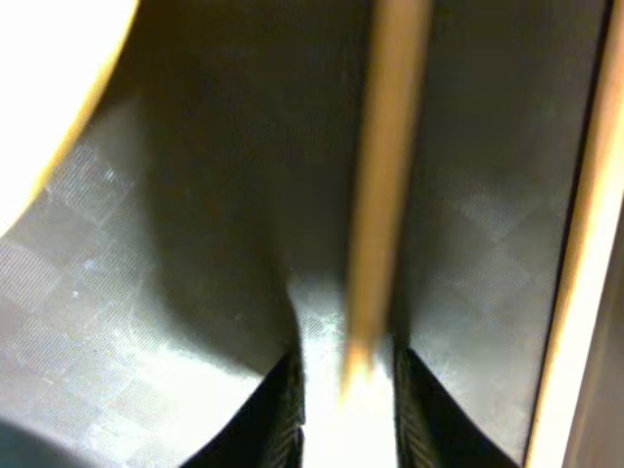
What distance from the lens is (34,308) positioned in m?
0.090

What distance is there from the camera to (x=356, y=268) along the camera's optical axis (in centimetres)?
8.7

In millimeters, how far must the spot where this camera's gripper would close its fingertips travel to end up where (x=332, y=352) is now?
8

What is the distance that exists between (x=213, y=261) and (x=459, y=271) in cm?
5.1

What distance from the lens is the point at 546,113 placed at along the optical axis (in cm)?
7.5

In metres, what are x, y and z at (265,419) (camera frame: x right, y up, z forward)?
(-0.007, -0.028, 0.064)

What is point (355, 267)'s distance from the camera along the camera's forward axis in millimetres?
87

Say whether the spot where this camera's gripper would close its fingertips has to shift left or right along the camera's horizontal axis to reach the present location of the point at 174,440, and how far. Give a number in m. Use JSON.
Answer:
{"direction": "left", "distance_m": 0.039}

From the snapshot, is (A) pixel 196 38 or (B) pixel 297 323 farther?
(B) pixel 297 323

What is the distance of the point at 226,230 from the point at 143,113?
0.084ft

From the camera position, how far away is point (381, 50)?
7.2cm

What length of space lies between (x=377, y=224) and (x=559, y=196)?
0.122 ft

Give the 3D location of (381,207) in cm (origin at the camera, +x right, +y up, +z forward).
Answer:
(1.4, 0.5, 8.2)

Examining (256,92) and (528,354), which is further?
(528,354)

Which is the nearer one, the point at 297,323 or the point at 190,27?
the point at 190,27

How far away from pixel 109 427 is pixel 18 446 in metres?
0.022

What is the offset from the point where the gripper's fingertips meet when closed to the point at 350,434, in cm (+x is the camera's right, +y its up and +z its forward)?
(0.3, -1.5, 0.9)

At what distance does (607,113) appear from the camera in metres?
0.071

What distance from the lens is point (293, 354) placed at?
0.093 meters

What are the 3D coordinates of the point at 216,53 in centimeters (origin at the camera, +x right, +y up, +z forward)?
(-1.6, 3.1, 7.3)

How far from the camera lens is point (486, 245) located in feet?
0.279

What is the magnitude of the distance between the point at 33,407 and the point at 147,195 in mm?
59

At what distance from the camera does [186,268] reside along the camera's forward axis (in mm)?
87

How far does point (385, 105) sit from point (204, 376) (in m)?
0.070
